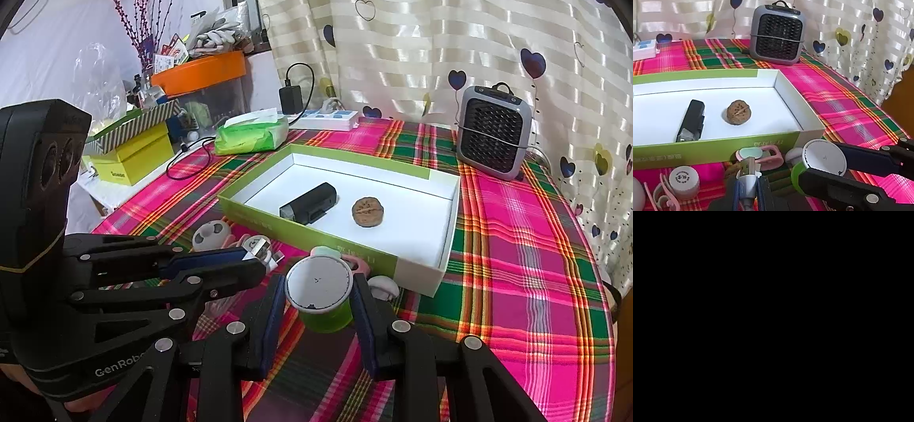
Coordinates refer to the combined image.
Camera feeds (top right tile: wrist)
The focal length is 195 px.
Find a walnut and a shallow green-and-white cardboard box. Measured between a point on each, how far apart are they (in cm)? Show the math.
Walnut: pixel (738, 112), depth ≈ 23.2 cm
Shallow green-and-white cardboard box: pixel (699, 151), depth ≈ 18.1 cm
Offset across the image ≈ 5.4 cm
Depth offset = 23.2 - 18.1 = 5.1 cm
Total distance = √(offset across the image² + depth offset²) = √(5.4² + 5.1²) = 7.4 cm
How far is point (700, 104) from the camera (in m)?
0.228
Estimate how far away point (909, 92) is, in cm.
71.3
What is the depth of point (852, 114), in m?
0.312
